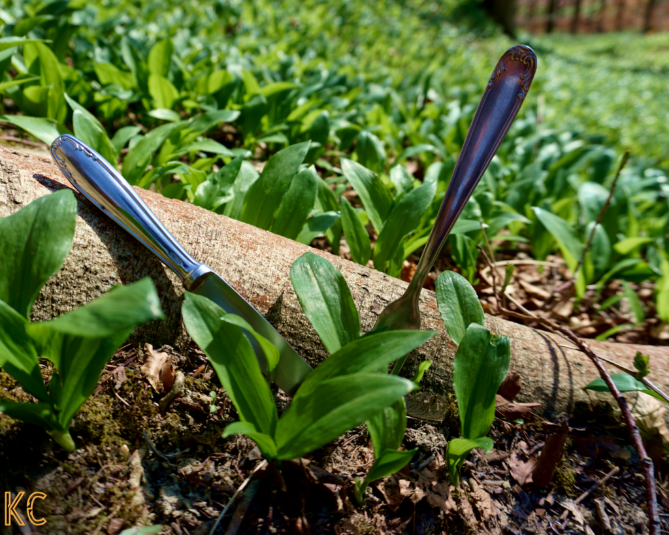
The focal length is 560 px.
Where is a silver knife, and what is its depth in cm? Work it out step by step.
Position in the image: (169, 250)
Edge pixels: (57, 140), (304, 378)
Span in pixels = sqrt((304 - 57)^2 + (378 - 140)^2) = 343 px
Actual span ≈ 18.3 cm
Depth = focal length * actual span / span in pixels = 560 * 18.3 / 343 = 29.9 cm
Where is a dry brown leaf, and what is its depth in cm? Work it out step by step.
Position in the image: (158, 369)
Edge pixels: (147, 343), (166, 391)
Span in pixels = sqrt((166 - 147)^2 + (391 - 343)^2) = 52 px
Actual span ≈ 2.8 cm
Depth = focal length * actual span / span in pixels = 560 * 2.8 / 52 = 30.2 cm
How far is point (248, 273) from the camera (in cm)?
33.3
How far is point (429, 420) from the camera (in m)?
0.318
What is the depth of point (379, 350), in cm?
26.0
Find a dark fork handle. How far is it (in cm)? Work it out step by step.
Position in the image: (479, 145)
Edge pixels: (407, 291), (526, 47)
Span in pixels = sqrt((526 - 407)^2 + (291 - 47)^2) = 271 px
Actual span ≈ 13.7 cm
Depth = focal length * actual span / span in pixels = 560 * 13.7 / 271 = 28.3 cm
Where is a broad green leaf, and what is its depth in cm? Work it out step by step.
Position in the image: (91, 340)
Edge pixels: (49, 391), (147, 277)
Span in pixels = sqrt((147 - 49)^2 + (391 - 277)^2) = 150 px
Actual span ≈ 6.6 cm
Depth = focal length * actual span / span in pixels = 560 * 6.6 / 150 = 24.6 cm
